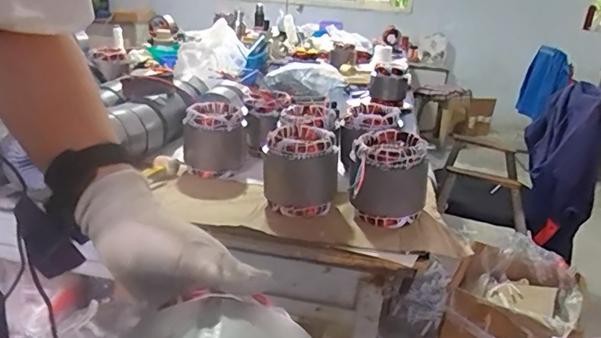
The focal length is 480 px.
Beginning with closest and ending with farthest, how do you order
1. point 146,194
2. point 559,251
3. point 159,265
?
point 159,265 < point 146,194 < point 559,251

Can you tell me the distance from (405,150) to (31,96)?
0.70 metres

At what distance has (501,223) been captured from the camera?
1942mm

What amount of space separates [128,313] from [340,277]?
62.1 centimetres

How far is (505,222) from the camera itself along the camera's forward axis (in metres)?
1.94

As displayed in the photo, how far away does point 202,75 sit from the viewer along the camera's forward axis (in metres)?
1.73

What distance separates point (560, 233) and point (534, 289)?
285 mm

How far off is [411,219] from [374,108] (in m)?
0.39

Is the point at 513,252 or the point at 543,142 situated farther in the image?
the point at 543,142

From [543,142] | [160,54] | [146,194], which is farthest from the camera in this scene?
[160,54]

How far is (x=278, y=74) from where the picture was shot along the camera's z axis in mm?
2271

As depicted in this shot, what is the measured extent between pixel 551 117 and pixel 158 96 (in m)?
1.57

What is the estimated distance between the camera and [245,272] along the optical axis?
0.33 m

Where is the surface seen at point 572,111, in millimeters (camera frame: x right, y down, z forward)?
(1019, -214, 1814)

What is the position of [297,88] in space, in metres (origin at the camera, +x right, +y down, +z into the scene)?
(-0.015, -0.365, 2.202)

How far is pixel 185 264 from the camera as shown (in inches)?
12.78

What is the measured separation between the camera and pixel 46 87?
397 millimetres

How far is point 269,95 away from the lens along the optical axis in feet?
4.43

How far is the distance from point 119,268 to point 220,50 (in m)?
2.04

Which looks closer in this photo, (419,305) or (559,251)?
(559,251)

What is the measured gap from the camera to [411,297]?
6.978 ft

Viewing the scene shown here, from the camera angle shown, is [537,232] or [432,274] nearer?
[537,232]

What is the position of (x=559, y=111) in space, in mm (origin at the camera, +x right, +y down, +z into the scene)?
(1039, -229, 1946)
